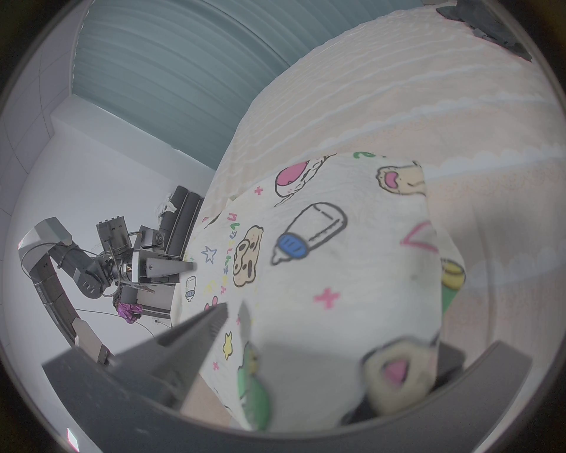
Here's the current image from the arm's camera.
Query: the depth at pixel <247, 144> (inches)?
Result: 17.0 in
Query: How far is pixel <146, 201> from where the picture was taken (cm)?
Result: 145.0 cm
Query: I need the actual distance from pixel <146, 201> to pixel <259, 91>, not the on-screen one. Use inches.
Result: 68.5 in
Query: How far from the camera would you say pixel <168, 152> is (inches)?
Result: 62.4 in
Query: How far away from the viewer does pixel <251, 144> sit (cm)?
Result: 40.5 cm
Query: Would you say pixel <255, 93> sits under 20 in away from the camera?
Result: no
